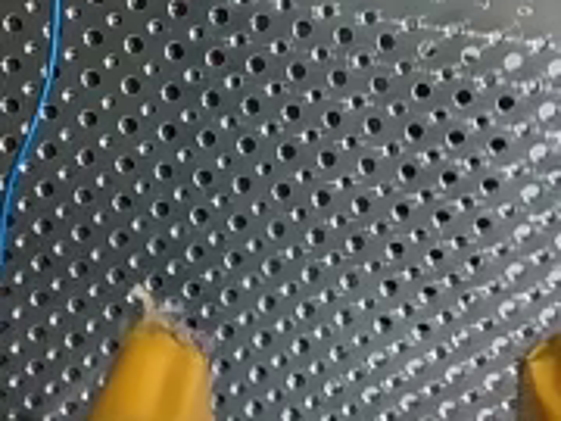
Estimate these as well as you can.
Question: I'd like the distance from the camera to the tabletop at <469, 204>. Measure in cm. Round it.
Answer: 45 centimetres

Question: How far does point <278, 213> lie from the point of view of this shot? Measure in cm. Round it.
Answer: 46 centimetres

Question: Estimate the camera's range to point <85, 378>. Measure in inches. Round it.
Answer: 20 inches

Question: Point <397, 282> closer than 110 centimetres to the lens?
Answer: Yes

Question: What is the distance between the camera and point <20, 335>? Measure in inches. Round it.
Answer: 20 inches

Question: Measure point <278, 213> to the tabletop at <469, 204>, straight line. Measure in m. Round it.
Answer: 0.09 metres

